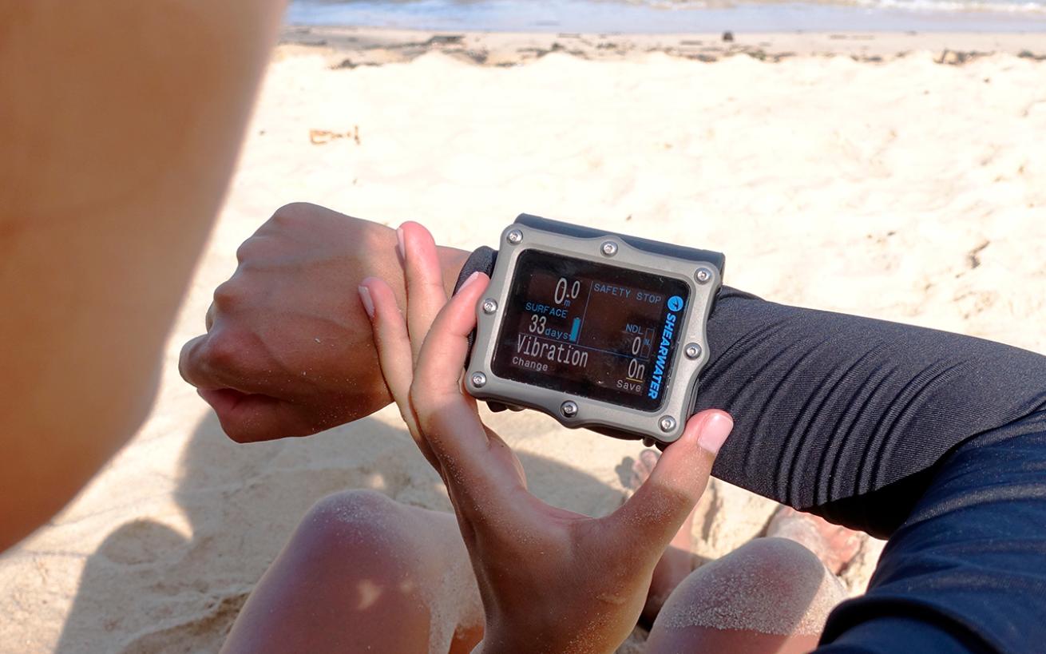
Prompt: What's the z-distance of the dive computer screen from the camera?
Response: 42.0 centimeters

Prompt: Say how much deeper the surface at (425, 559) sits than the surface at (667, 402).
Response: 7.5 centimeters

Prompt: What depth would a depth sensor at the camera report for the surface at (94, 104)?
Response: 33.4 centimeters

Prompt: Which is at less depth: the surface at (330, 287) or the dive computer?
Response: The dive computer

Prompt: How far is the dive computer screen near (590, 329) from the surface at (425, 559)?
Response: 12.4 centimeters

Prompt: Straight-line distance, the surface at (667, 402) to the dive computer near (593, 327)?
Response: 3.5 centimeters

